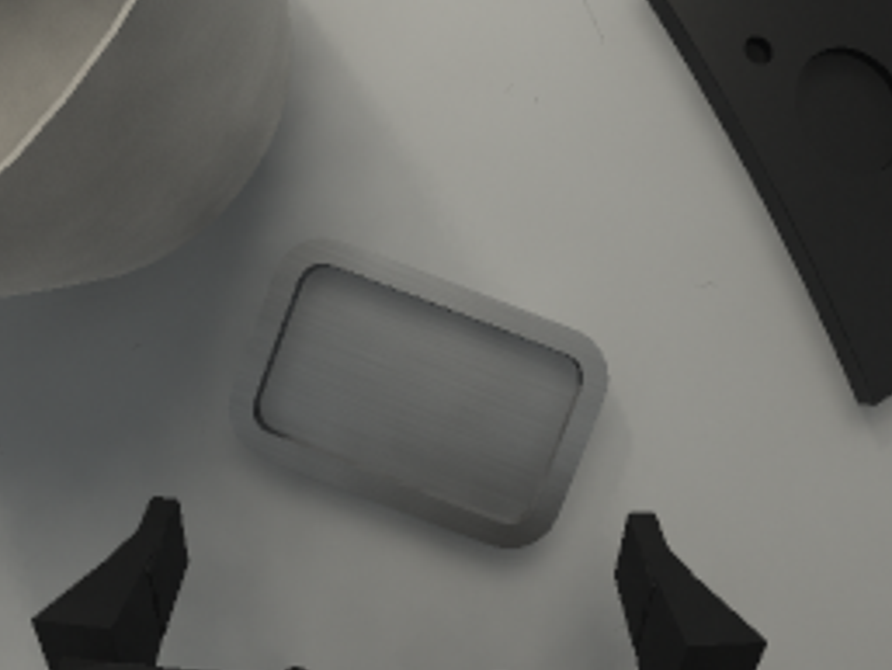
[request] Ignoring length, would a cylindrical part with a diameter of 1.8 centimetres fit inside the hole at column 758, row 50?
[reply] No.
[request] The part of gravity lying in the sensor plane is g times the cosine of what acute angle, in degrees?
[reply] 89°.
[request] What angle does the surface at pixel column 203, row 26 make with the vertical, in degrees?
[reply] 4°.
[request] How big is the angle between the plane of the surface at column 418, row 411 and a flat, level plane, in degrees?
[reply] 0°.
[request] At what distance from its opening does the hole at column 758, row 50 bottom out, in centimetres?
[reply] 0.6 centimetres.
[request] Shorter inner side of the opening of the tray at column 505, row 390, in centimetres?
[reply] 4.6 centimetres.
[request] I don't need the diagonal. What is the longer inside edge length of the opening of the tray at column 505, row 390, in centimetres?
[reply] 7.8 centimetres.
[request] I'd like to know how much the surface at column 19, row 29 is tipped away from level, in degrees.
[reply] 0°.
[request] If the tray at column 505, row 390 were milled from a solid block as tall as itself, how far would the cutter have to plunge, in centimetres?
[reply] 0.8 centimetres.
